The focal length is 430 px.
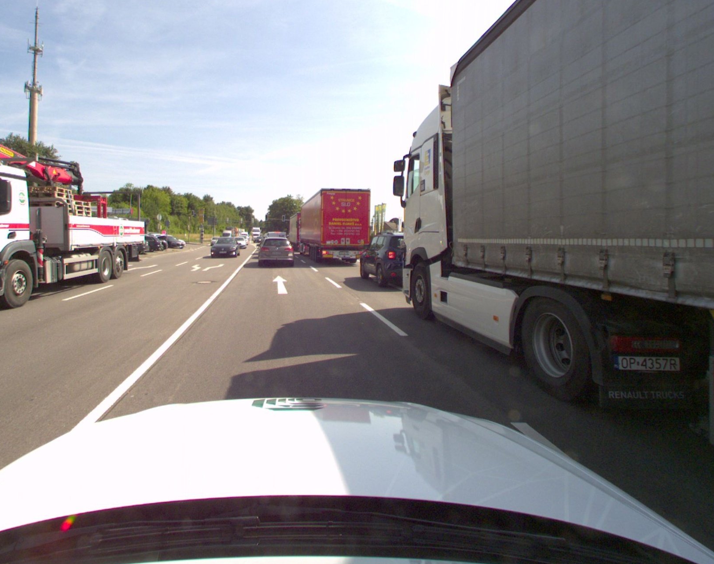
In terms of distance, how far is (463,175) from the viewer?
6189mm

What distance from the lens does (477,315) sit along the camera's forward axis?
595 centimetres

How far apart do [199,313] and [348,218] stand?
14861mm

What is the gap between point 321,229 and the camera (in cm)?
2164

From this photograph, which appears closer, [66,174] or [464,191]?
[464,191]

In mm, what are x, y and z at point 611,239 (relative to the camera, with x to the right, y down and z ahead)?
(1888, -339, 3640)

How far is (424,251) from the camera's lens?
311 inches

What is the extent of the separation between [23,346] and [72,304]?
3752 millimetres

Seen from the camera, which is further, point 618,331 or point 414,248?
point 414,248

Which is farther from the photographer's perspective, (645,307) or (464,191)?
(464,191)

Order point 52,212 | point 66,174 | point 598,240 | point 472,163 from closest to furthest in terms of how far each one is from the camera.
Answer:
1. point 598,240
2. point 472,163
3. point 52,212
4. point 66,174

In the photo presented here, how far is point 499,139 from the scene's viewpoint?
5.12m

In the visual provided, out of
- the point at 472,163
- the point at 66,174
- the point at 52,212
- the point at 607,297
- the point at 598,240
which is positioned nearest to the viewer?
the point at 598,240

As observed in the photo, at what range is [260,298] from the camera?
33.3 ft

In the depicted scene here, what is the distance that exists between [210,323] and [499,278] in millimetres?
4582

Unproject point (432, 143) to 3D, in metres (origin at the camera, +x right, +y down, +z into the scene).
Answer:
(1.24, -2.33, 7.39)

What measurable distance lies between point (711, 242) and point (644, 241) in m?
0.47

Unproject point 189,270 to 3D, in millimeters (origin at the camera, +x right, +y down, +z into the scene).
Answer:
(-7456, -458, 17920)

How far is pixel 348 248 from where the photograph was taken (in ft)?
81.1

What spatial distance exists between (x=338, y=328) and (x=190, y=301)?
4.29 metres

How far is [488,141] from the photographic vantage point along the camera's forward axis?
5.33 m

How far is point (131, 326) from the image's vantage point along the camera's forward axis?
6886 millimetres

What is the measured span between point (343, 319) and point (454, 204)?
2846 mm
